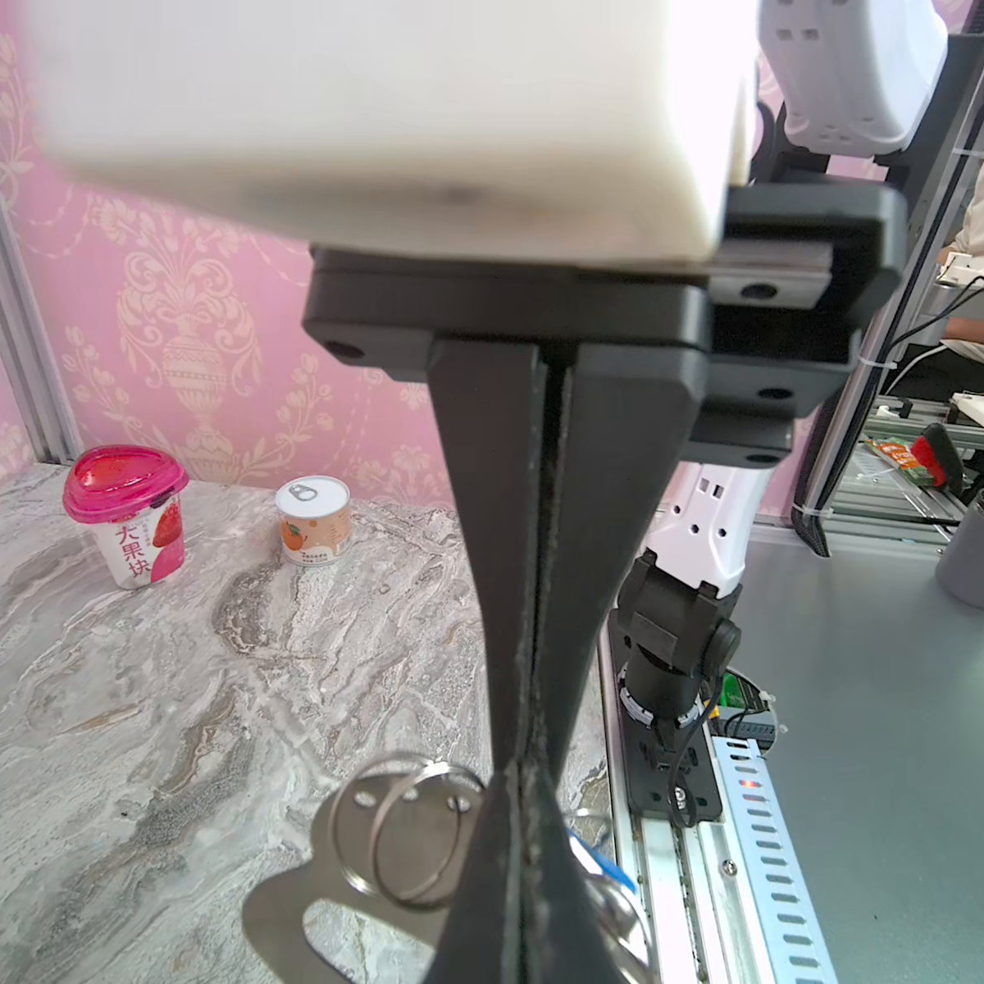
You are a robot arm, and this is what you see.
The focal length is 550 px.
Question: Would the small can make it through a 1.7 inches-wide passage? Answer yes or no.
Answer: no

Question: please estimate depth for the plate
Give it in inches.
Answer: 4.4 inches

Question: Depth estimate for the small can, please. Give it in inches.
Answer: 22.5 inches

